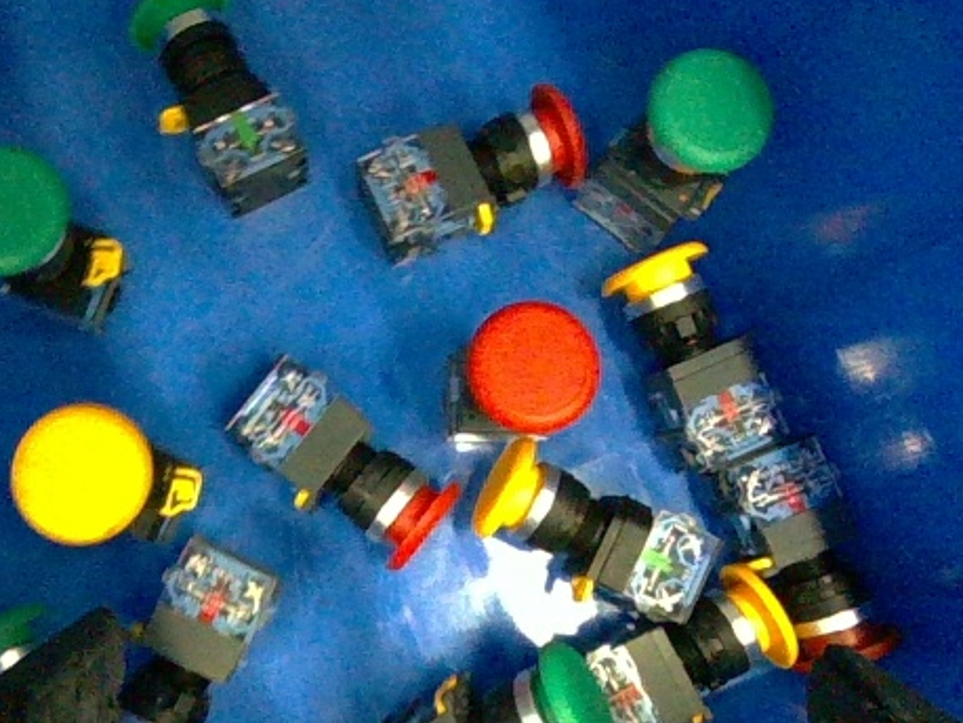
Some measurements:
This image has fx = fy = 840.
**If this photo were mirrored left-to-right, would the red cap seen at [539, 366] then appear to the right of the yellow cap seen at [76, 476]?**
No

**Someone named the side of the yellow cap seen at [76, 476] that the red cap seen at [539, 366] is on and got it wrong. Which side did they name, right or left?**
Left

